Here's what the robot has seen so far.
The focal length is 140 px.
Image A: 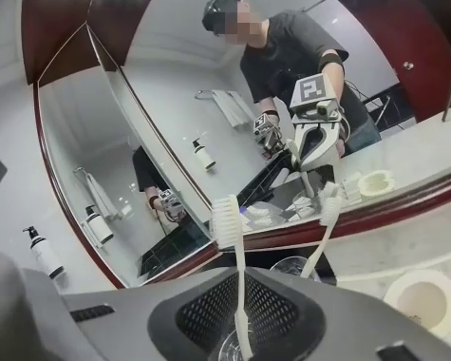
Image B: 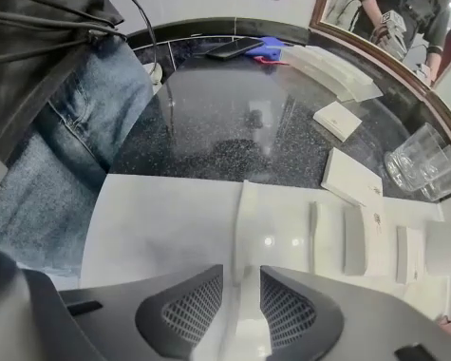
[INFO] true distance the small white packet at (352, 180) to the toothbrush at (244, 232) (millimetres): 140
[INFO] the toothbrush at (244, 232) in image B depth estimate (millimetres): 126
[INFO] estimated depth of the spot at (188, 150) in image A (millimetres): 767
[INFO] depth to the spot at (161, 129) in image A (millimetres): 716
